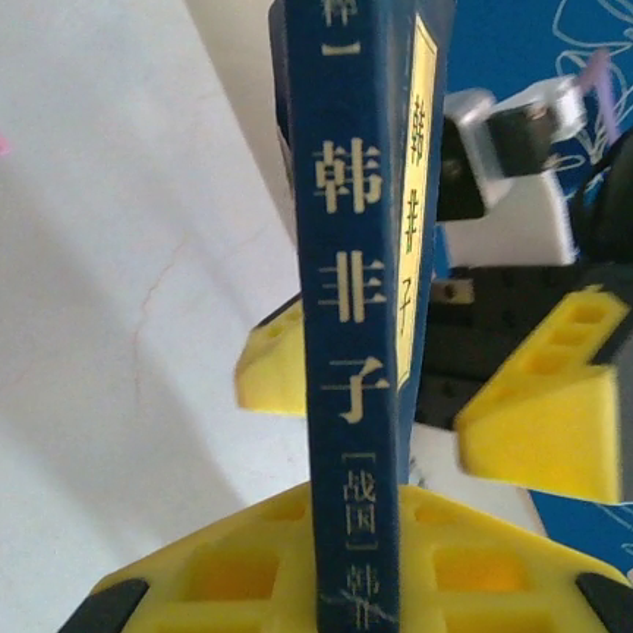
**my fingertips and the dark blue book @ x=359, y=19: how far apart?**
The separation between the fingertips and the dark blue book @ x=359, y=19 measures 7 centimetres.

